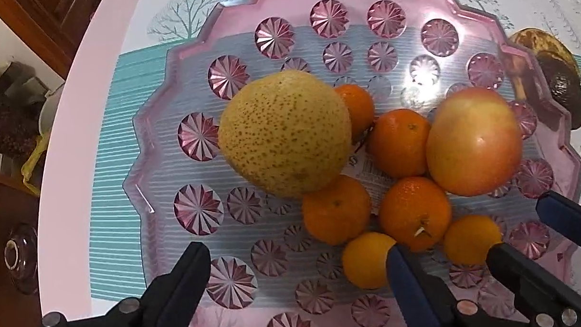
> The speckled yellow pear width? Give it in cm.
6.1 cm
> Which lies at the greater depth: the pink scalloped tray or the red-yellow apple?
the pink scalloped tray
